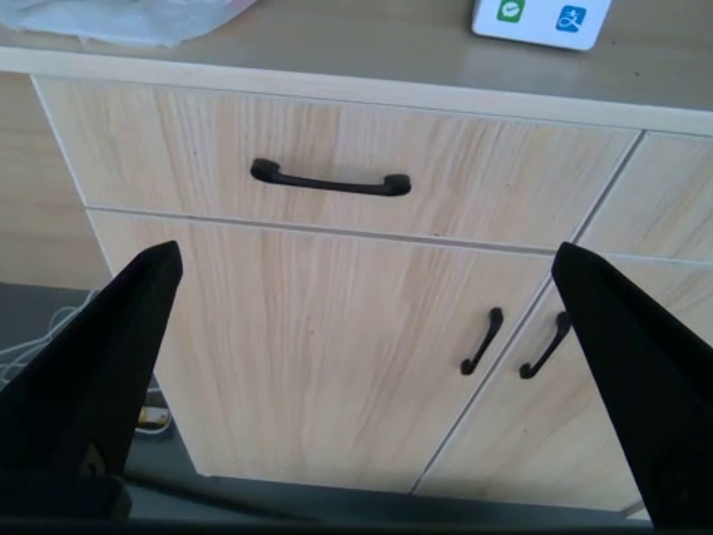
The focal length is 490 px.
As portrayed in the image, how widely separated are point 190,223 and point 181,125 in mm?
99

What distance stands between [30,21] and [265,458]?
724 mm

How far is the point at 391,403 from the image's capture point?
2.174 feet

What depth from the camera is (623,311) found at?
0.102 metres

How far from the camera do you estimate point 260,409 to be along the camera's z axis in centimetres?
69.8

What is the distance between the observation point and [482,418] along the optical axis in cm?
68.7

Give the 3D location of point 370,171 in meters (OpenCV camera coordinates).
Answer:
(0.011, -0.073, 0.376)

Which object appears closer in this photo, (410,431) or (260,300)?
(260,300)

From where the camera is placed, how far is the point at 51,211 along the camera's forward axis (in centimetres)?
104.8

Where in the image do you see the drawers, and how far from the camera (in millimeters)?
(336,149), 361 millimeters

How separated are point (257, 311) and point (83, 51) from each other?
0.927 ft

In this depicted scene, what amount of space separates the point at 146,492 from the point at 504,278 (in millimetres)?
889

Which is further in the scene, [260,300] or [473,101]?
[260,300]

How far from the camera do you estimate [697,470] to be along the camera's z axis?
81 millimetres

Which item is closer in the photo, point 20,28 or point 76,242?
point 20,28

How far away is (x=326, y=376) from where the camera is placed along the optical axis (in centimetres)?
61.6

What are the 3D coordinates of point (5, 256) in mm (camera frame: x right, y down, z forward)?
(-858, -27, 1161)

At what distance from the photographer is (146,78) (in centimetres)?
32.4
